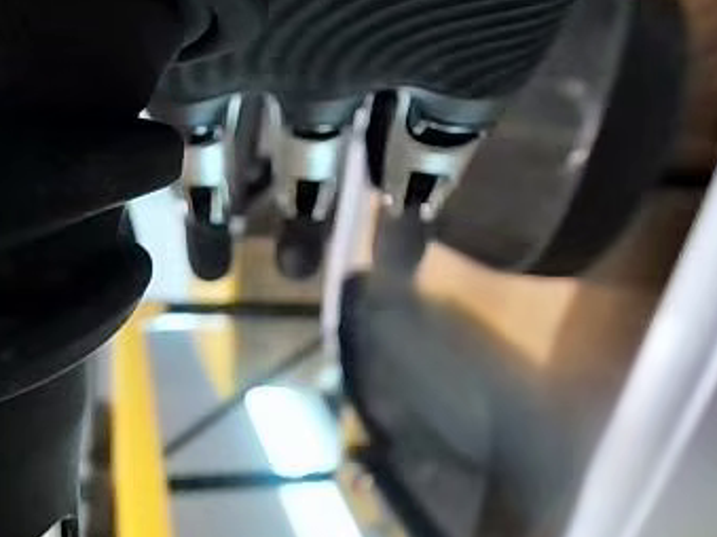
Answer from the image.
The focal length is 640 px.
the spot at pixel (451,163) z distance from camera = 13.8 cm
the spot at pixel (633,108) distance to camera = 28.8 cm
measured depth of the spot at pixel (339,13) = 8.4 cm
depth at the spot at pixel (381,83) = 10.1 cm
